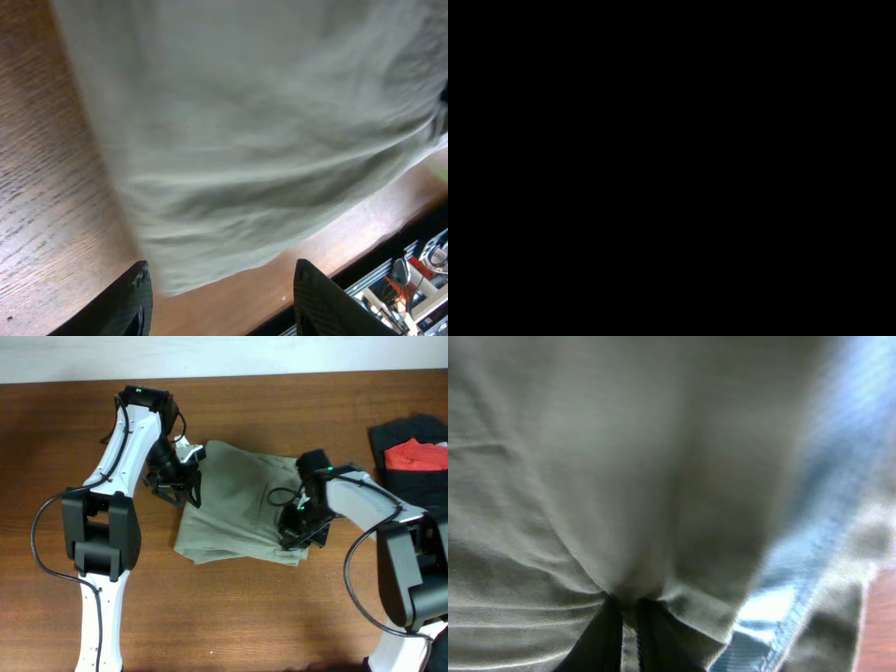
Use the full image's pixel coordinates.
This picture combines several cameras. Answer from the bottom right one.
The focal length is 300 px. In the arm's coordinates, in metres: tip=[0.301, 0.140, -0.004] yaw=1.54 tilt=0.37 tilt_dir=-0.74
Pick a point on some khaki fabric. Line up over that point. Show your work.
Khaki fabric: pixel (566, 476)
Going straight down, the gripper lands at: (634, 589)
Offset right in the picture ~ -0.021 m
Offset up in the picture ~ 0.038 m
Picture right, in the arm's axes = (cos(yaw), sin(yaw)) = (cos(1.54), sin(1.54)) = (0.031, 1.000)
Picture up, in the arm's axes = (-sin(yaw), cos(yaw)) = (-1.000, 0.031)
Move = offset right * picture right + offset up * picture up = -0.021 * (0.031, 1.000) + 0.038 * (-1.000, 0.031) = (-0.039, -0.020) m
Target = tip + move = (0.301, 0.140) + (-0.039, -0.020) = (0.262, 0.120) m
Length of the move = sqrt((-0.039)**2 + (-0.020)**2) = 0.044 m
Lined up already (within 0.02 m)? 0.044 >= 0.02, so no
